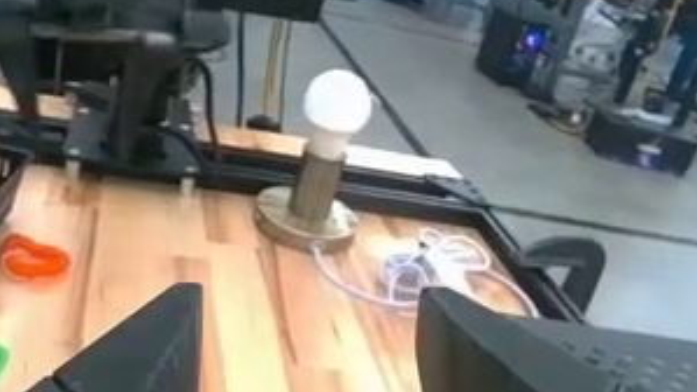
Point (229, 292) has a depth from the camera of 22.4 inches.
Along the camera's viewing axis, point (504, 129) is 167.7 inches out.
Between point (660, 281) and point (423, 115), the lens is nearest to point (660, 281).
